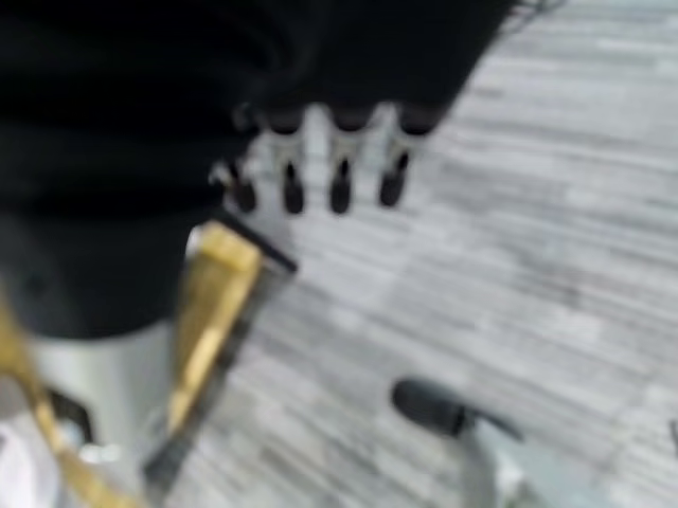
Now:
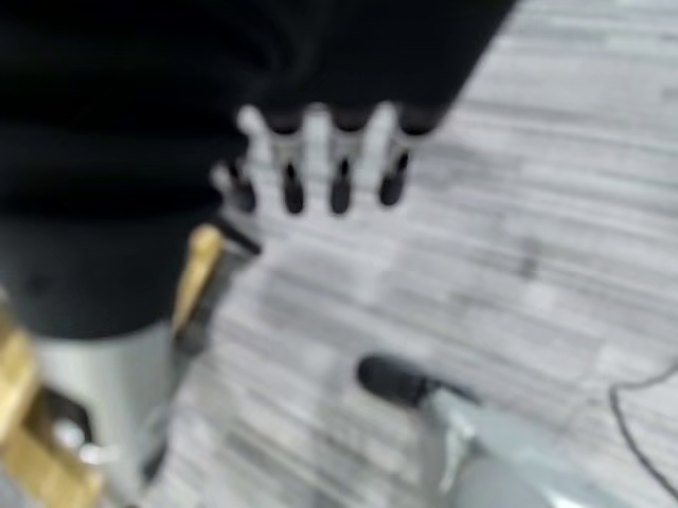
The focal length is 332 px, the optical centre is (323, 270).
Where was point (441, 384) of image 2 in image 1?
[479, 414]
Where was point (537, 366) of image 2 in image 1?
[581, 400]
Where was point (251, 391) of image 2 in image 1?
[286, 407]
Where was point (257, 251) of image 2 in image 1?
[294, 268]
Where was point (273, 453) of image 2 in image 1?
[307, 470]
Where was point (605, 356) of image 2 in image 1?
[653, 392]
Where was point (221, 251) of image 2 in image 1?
[262, 269]
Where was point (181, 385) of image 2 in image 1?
[220, 398]
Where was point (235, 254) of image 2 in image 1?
[274, 272]
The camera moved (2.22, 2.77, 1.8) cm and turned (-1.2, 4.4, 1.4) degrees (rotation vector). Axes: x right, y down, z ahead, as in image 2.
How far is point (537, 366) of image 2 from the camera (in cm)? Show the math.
Match in image 1: (581, 400)
Lens distortion: small
Without the rotation = (581, 400) rotated by (1.2, -4.4, -1.4) degrees = (543, 380)
Disparity in y = 380 - 366 = 14 px
Pixels from centre = 380 - 270 = 110 px
Depth = (focal length × move down - pixels from centre × move ahead) / disparity = (332 × 2.77 - 110 × 1.8) / 14 = (919.64 - 198) / 14 = 721.64 / 14 = 51.5 cm
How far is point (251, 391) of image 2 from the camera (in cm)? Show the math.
Match in image 1: (286, 407)
Lens distortion: small
Without the rotation = (286, 407) rotated by (1.2, -4.4, -1.4) degrees = (264, 402)
Disparity in x = 264 - 251 = 13 px
Pixels from centre = 264 - 323 = -59 px
Depth = (focal length × move right - pixels from centre × move ahead) / disparity = (332 × 2.22 - (-59) × 1.8) / 13 = (737.04 - (-106.2)) / 13 = 843.24 / 13 = 64.9 cm
